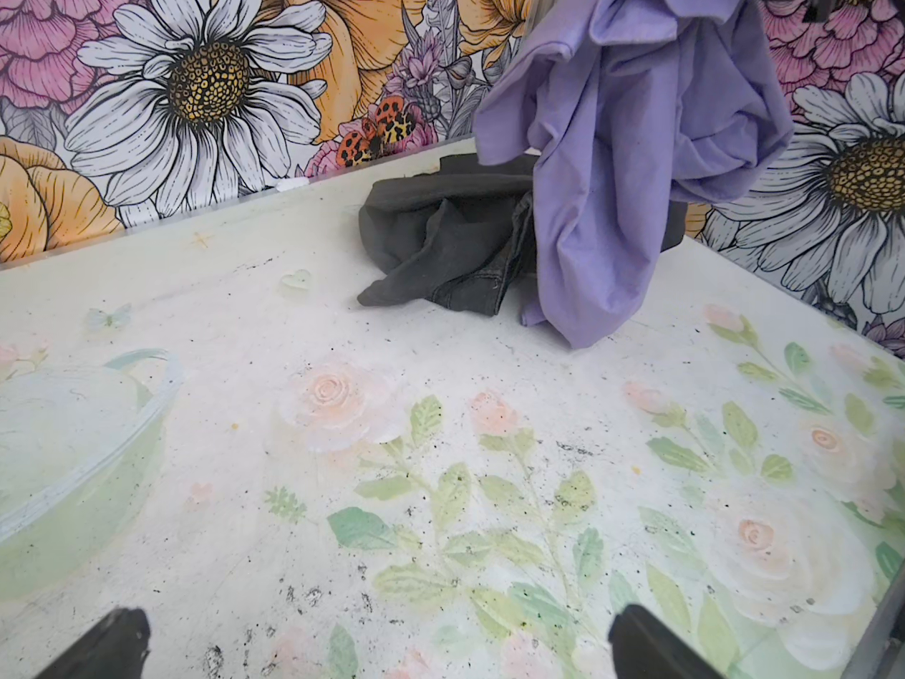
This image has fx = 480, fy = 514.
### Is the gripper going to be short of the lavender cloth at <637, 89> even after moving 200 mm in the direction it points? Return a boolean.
true

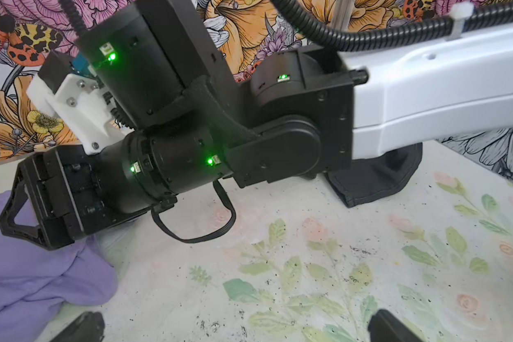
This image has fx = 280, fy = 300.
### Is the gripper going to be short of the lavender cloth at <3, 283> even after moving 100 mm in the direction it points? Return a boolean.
true

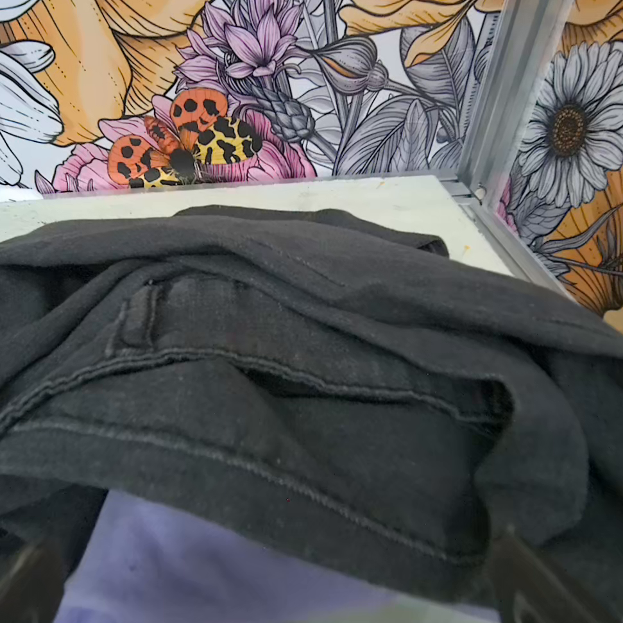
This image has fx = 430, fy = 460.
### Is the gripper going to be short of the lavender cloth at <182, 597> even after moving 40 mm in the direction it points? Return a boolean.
false

